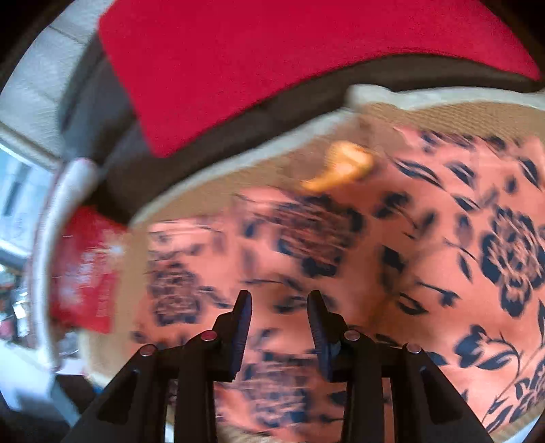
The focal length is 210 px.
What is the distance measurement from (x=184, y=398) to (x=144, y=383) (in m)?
0.016

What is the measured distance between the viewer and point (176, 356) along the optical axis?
0.064 meters

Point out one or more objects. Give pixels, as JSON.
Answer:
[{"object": "small yellow ornament", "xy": [344, 164]}, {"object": "red packet", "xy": [85, 269]}]

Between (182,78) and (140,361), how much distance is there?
333 millimetres

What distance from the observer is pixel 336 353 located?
0.210 feet

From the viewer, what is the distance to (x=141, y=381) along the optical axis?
0.046 m

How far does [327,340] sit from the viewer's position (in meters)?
0.069

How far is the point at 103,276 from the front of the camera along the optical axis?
1.263 feet

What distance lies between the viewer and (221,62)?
20.2 centimetres

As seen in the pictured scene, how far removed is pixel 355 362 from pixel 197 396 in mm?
50

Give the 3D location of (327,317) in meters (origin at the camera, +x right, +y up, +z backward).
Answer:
(0.022, -0.035, -0.085)

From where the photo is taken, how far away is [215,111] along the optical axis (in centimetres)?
25.8

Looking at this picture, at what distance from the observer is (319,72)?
0.670 ft

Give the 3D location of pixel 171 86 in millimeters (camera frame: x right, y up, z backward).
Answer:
(-157, 228, -226)

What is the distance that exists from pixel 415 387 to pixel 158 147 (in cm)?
42.0
